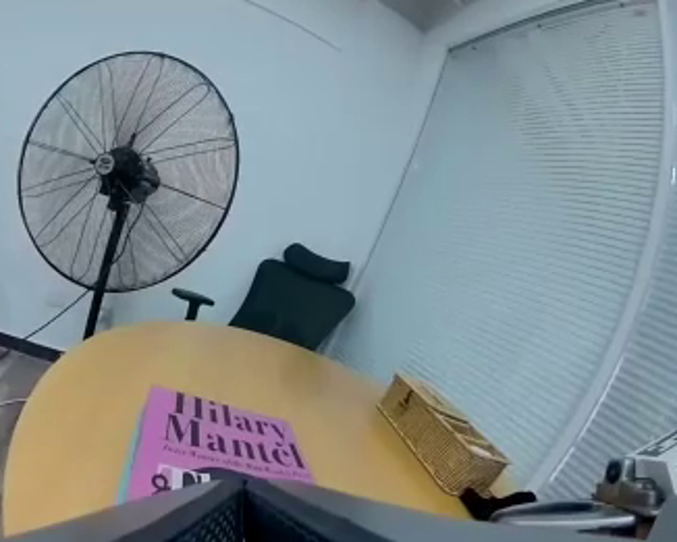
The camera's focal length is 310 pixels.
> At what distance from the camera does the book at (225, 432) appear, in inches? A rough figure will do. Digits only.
10
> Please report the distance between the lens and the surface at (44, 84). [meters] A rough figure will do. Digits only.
0.93
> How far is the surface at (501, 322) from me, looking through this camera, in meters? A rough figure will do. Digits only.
0.94
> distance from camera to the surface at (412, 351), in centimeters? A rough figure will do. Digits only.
115
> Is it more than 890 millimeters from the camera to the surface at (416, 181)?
yes
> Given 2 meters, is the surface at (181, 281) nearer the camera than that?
yes
